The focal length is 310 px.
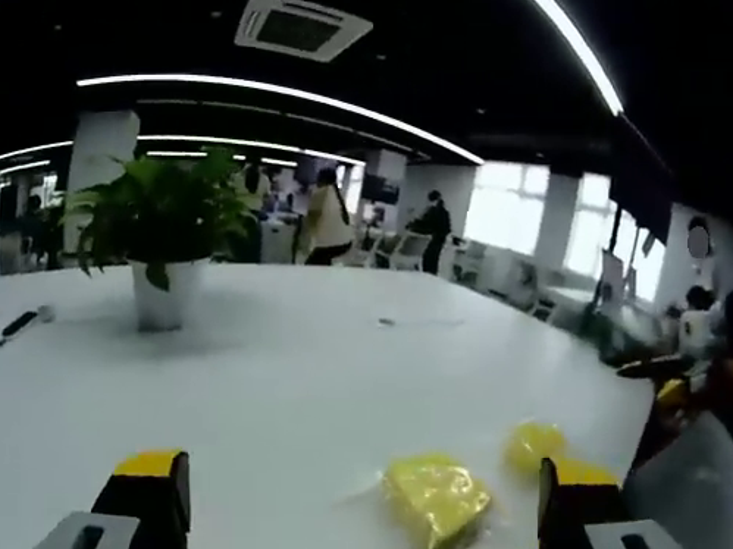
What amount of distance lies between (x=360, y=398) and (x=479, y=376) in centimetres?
24.6

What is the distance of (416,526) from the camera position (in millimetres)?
186

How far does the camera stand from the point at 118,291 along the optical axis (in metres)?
0.571

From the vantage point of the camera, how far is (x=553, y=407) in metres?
0.433

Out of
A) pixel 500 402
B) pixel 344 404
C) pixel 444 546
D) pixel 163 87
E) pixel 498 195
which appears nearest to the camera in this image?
pixel 444 546

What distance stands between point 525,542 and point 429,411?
227 mm

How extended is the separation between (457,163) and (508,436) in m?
5.810

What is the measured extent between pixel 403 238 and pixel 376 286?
88.15 inches

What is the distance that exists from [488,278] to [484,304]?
371.4 cm

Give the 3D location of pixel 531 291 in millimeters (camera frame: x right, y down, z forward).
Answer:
(2389, 194, 4066)

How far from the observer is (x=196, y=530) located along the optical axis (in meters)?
0.153

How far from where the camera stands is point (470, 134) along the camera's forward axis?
432.7cm

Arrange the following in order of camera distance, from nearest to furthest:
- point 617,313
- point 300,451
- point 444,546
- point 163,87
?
point 444,546, point 300,451, point 617,313, point 163,87

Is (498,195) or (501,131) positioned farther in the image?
(498,195)

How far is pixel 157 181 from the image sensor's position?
0.377m

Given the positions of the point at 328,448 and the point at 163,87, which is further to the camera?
the point at 163,87

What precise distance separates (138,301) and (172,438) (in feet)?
1.058

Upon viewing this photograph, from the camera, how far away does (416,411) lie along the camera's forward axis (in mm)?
386

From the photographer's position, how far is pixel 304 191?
3.524 m

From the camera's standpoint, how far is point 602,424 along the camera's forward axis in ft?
1.256

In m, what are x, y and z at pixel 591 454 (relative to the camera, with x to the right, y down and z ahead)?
(0.333, 0.250, 0.306)

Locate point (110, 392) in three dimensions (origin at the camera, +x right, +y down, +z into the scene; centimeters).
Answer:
(-32.3, 13.6, 26.9)

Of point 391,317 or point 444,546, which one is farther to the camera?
point 391,317
